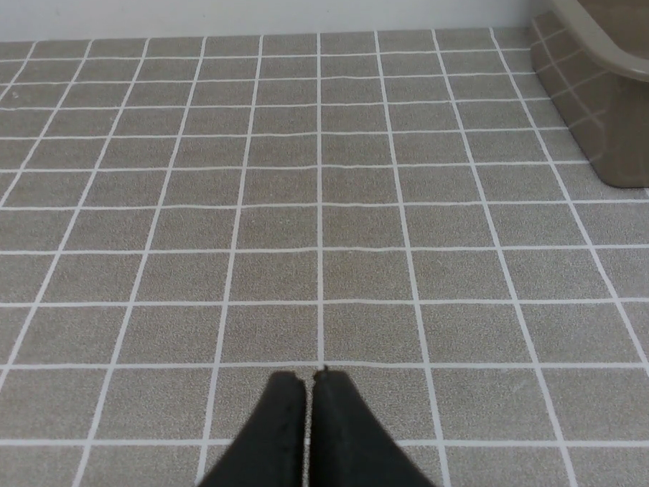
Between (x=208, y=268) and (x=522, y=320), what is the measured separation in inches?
6.20

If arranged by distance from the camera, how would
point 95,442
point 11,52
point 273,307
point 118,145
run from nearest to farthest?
point 95,442 → point 273,307 → point 118,145 → point 11,52

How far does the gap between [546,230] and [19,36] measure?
447 mm

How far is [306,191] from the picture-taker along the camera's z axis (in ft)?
1.27

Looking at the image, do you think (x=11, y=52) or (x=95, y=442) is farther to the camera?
(x=11, y=52)

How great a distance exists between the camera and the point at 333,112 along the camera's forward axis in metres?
0.46

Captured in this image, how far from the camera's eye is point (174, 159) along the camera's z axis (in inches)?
16.01

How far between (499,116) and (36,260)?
0.32 m

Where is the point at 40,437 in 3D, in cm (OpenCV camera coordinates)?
(-11.3, 7.7, 25.4)

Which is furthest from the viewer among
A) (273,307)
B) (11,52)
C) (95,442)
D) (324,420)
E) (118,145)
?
(11,52)

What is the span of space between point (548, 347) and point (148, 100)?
316 millimetres

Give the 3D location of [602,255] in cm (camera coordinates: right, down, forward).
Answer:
(14.9, 0.7, 35.8)

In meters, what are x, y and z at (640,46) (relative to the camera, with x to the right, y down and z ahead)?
(0.252, -0.158, 0.537)

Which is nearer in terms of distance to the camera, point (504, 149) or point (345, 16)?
point (504, 149)

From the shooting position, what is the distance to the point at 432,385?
0.28 meters

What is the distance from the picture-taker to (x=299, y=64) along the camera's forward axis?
516mm

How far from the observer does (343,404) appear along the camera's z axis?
3.92 inches

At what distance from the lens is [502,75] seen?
511 mm

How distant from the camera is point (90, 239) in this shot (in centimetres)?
34.5

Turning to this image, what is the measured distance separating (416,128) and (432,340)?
0.19 m

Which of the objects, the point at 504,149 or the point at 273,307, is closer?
the point at 273,307

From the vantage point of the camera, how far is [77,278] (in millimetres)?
323

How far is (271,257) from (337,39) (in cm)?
28.1
